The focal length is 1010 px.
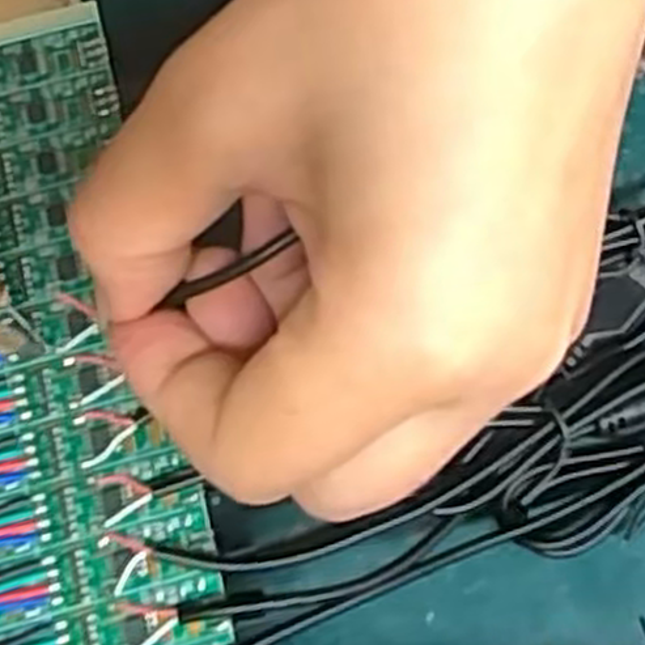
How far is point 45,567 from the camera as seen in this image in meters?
0.203

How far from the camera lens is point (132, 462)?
206mm

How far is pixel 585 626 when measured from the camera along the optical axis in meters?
0.229

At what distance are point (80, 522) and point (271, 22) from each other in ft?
0.349

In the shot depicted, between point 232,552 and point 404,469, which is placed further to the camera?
point 232,552

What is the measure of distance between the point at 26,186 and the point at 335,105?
0.319 ft

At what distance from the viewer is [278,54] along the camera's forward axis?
0.496 ft

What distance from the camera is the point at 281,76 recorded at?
15.1 cm

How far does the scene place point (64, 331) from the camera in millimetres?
212

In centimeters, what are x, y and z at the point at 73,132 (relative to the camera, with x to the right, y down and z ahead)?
(-5.4, -4.1, 22.0)

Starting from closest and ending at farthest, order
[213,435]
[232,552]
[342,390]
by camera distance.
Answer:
[342,390], [213,435], [232,552]

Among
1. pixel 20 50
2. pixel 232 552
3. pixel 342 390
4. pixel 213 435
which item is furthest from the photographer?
pixel 20 50

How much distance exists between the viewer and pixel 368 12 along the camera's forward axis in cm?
14.3

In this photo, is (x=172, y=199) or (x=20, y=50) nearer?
(x=172, y=199)

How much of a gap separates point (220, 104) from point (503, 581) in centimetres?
13.1

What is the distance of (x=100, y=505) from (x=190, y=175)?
0.247ft

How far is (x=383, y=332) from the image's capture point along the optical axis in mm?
142

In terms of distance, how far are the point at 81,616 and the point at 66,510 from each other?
0.020 m

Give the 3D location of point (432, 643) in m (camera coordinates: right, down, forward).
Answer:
(0.025, 0.070, 0.230)

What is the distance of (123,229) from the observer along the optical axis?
0.173m

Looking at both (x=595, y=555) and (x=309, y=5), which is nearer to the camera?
(x=309, y=5)

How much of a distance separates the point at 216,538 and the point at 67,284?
6.0cm

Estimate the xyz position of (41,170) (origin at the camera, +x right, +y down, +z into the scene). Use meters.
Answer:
(-0.060, -0.033, 0.219)
